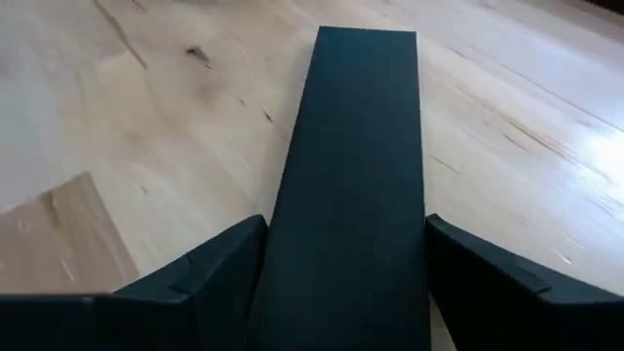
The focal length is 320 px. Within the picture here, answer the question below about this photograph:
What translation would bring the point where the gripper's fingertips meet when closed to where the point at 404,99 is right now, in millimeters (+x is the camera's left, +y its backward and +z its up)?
(-24, -9, 47)

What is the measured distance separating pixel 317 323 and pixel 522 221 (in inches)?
3.51

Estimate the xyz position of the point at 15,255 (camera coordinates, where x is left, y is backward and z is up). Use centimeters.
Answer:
(10.8, -11.4, -2.9)

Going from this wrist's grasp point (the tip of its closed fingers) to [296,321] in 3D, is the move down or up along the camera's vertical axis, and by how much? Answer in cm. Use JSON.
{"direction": "down", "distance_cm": 1.9}

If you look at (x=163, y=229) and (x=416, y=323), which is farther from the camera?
(x=163, y=229)

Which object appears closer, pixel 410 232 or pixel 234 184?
pixel 410 232

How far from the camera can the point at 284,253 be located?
8.8cm

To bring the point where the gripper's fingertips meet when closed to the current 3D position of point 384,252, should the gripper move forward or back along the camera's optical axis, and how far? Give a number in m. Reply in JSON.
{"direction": "back", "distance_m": 0.023}

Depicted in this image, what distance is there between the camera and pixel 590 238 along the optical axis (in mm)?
114

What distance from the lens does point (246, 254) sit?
8.6 cm

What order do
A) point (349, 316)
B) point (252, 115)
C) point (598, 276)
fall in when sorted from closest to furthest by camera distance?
point (349, 316) < point (598, 276) < point (252, 115)

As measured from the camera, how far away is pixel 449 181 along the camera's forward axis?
0.128 m

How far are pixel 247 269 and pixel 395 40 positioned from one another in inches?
4.47

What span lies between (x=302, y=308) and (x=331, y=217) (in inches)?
0.98

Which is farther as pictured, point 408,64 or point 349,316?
point 408,64

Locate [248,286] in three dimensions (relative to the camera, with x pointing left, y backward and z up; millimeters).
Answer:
(18, -89, -31)

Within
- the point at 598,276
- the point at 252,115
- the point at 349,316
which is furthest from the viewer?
the point at 252,115

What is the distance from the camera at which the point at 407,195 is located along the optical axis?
98 mm

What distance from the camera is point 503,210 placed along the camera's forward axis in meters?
0.121

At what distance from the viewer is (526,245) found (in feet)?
0.373

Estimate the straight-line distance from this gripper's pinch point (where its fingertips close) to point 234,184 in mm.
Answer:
49

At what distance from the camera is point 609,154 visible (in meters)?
0.133

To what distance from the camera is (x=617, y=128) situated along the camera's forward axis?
0.141 metres

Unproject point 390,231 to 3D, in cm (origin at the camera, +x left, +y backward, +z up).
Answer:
(-2.2, -8.9, -1.6)

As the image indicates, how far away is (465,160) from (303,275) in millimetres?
90

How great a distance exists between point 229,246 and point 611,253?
0.132 meters

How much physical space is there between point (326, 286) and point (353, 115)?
0.195ft
